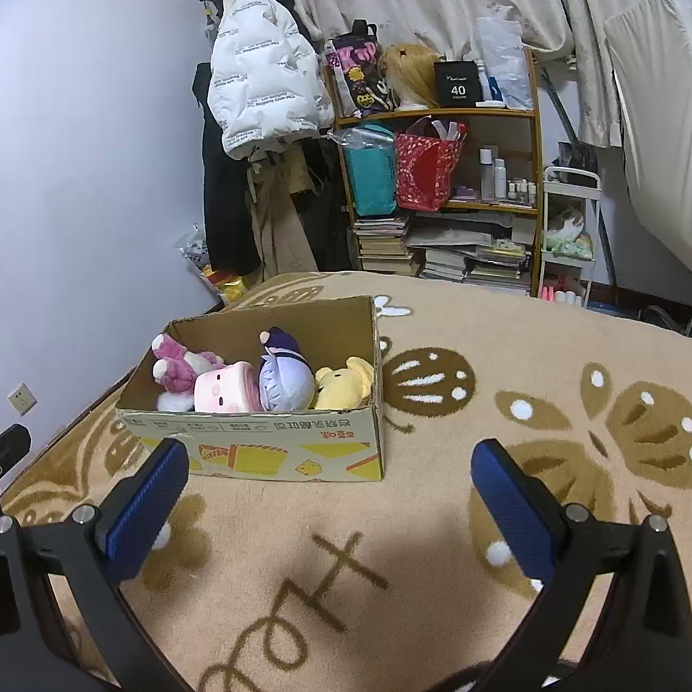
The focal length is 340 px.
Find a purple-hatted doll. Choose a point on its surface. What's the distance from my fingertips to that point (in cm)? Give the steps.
Where the fingertips would meet: at (333, 437), depth ≈ 12.9 cm
Purple-hatted doll: at (284, 378), depth ≈ 28.1 cm
Forward = object depth − fingertip depth = 28.1 − 12.9 = 15.2 cm
Right of the fingertips ≈ -4.0 cm
Down from the fingertips ≈ -0.8 cm
Total distance = √(forward² + right² + down²) = √(15.2² + (-4.0)² + (-0.8)²) = 15.7 cm
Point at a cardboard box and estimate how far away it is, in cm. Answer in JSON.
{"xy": [276, 452], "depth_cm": 27.2}
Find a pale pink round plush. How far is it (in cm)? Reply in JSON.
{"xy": [224, 391], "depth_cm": 28.1}
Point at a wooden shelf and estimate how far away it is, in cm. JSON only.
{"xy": [494, 207], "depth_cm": 93.4}
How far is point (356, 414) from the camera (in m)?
0.230
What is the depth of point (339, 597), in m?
0.211
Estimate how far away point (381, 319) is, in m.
0.501
